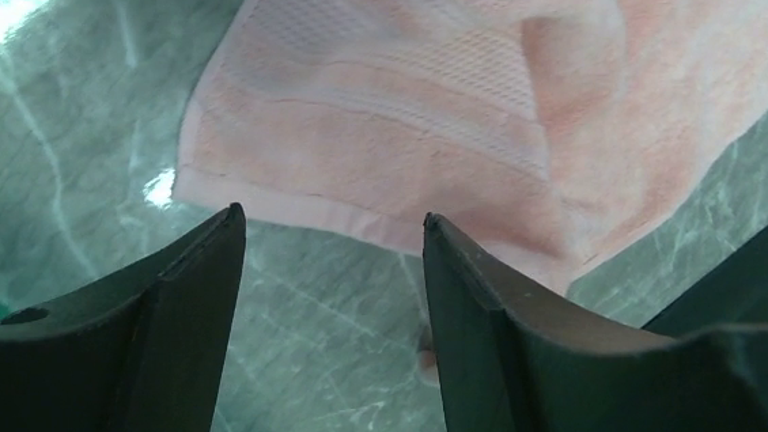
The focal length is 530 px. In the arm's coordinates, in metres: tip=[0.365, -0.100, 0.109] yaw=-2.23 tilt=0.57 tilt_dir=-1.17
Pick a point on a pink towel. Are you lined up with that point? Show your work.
Pink towel: pixel (451, 57)
Spot straight below the gripper: (278, 121)
Gap right in the image ≈ 0.075 m
Gap up in the image ≈ 0.026 m
Image right, in the arm's axes = (cos(yaw), sin(yaw)) = (cos(-2.23), sin(-2.23)) = (-0.612, -0.790)
Image up, in the arm's axes = (-sin(yaw), cos(yaw)) = (0.790, -0.612)
Move = gap right × image right + gap up × image up = 0.075 × (-0.612, -0.790) + 0.026 × (0.790, -0.612) = (-0.025, -0.075) m
Goal = tip + move = (0.365, -0.100) + (-0.025, -0.075) = (0.340, -0.175) m
Length of the move = √((-0.025)² + (-0.075)²) = 0.079 m
Lined up (within 0.02 m)? 0.079 ≥ 0.02, so no
